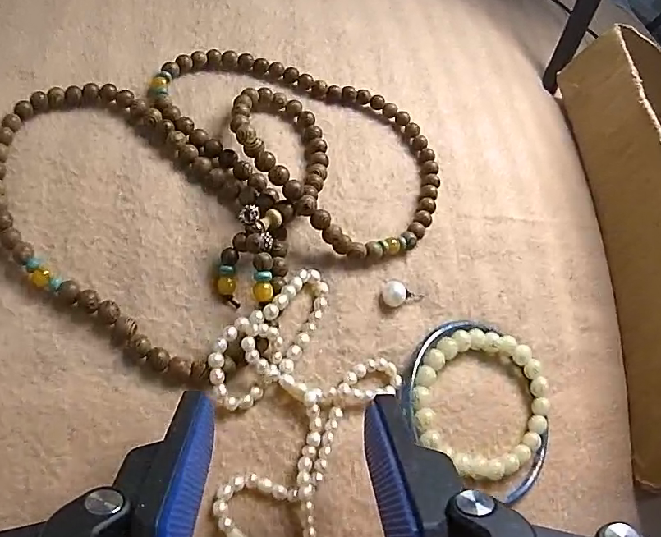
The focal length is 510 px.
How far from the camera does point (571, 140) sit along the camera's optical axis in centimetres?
27.6

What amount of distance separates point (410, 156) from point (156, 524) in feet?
0.570

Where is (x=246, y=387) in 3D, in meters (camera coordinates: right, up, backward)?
(-0.024, -0.035, -0.144)

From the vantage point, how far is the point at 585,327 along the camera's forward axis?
21.4cm

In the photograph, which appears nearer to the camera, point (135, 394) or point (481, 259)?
point (135, 394)

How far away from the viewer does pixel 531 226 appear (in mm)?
223

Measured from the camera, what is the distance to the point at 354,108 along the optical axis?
0.672ft

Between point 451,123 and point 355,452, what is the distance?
0.510 feet

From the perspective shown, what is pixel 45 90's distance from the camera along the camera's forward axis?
0.495ft

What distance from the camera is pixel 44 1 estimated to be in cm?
16.4

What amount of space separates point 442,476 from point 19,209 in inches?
5.39

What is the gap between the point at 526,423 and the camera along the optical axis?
0.180m

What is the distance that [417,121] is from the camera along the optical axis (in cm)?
21.8

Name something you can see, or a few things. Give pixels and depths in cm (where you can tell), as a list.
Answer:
- pale yellow bead bracelet (479,401)
- single loose pearl (393,295): 17.2 cm
- long wooden bead necklace (225,176)
- thin blue-edged bangle (520,486)
- pearl necklace (314,421)

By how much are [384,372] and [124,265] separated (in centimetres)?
8.9

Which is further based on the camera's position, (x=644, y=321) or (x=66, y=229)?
(x=644, y=321)

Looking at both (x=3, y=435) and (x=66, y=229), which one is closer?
(x=3, y=435)

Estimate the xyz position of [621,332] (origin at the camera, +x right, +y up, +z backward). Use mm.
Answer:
(148, -31, -225)
